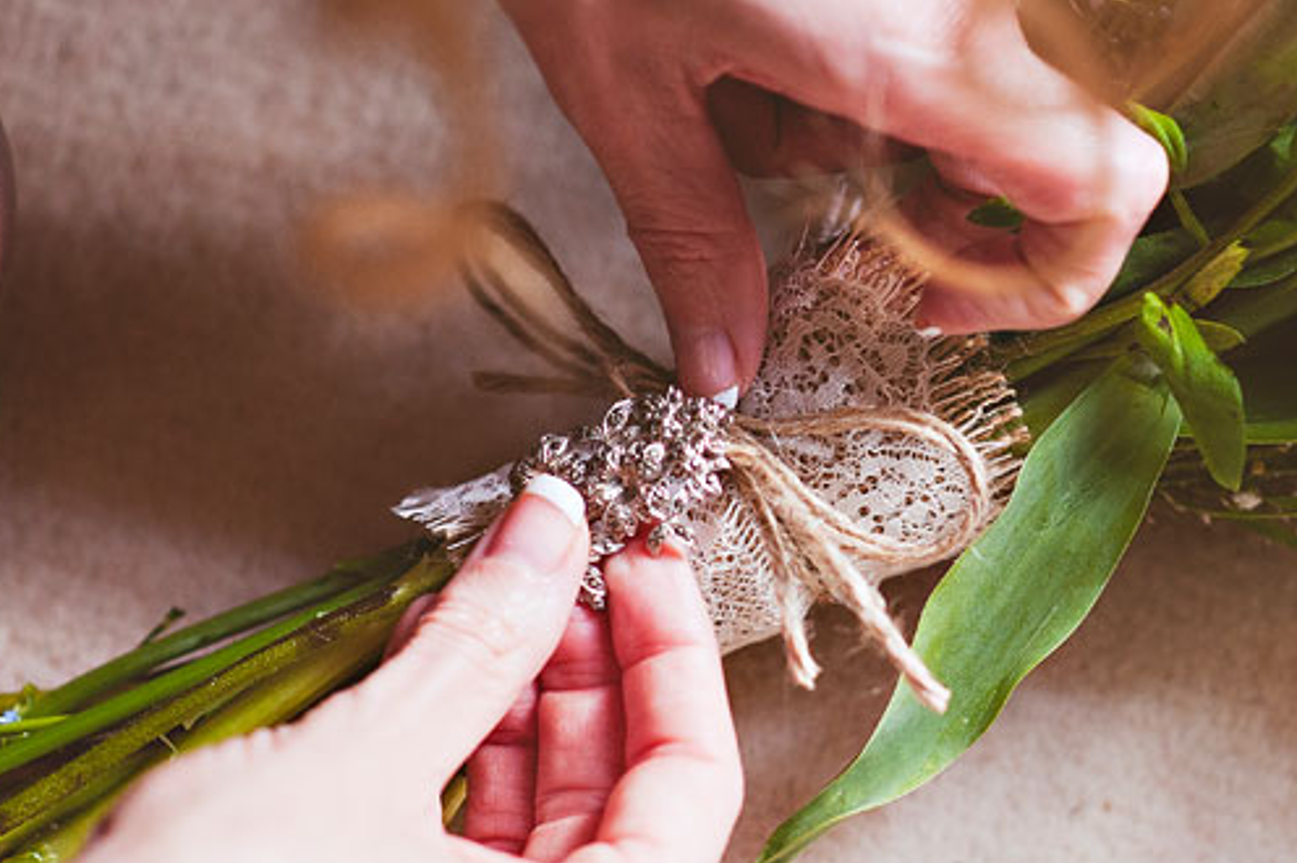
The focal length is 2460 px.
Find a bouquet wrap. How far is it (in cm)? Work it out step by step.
Pixel: (791, 451)
Edges: (482, 383), (1005, 487)
Apparent size = sqrt((1005 - 482)**2 + (487 - 383)**2) = 533 px
Real size ~ 11.3 cm
Distance from the camera = focal length * real size / apparent size = 2460 * 11.3 / 533 = 52.2 cm
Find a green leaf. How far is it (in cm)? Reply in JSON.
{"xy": [1000, 610], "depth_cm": 51.7}
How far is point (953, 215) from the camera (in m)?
0.499
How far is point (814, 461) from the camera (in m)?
0.521
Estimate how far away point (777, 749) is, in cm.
59.6
